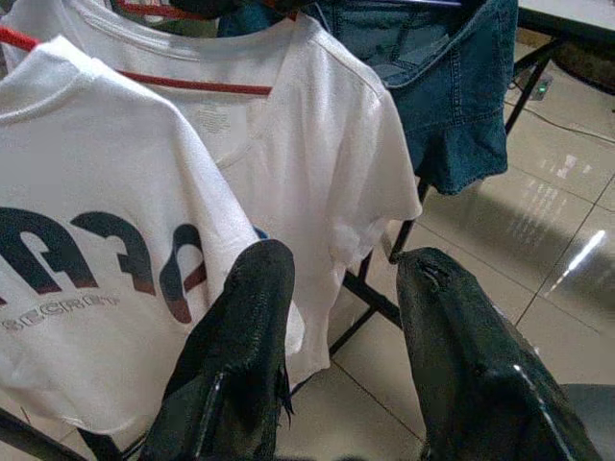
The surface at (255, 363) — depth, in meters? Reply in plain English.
The camera is separated from the surface at (255, 363) by 0.064 meters.
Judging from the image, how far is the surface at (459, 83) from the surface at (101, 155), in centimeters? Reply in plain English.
The segment joining the surface at (459, 83) and the surface at (101, 155) has a length of 45.5 centimeters.
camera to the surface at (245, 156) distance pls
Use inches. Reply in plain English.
Measured from the camera, the surface at (245, 156) is 15.0 inches away.
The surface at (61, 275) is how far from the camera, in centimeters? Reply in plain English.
The surface at (61, 275) appears at a camera distance of 33.6 centimeters.
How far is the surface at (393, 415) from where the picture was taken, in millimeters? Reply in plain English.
In this image, the depth of the surface at (393, 415) is roughly 871 millimeters.
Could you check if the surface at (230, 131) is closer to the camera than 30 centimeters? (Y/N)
N.
